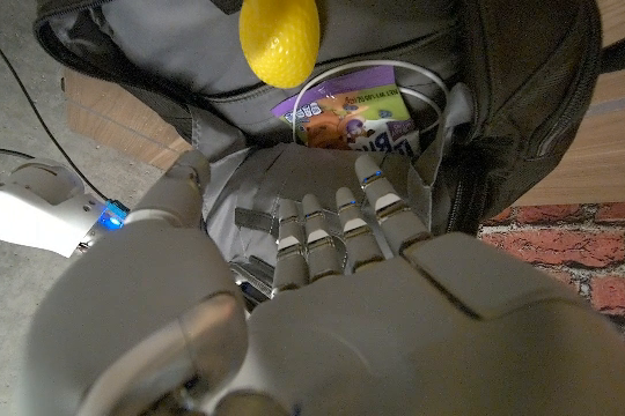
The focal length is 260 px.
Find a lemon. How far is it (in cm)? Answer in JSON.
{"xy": [278, 23], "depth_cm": 17.7}
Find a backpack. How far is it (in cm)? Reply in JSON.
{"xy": [509, 50], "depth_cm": 13.9}
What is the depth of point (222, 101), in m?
0.313
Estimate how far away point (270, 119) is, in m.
0.336
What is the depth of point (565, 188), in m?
0.417
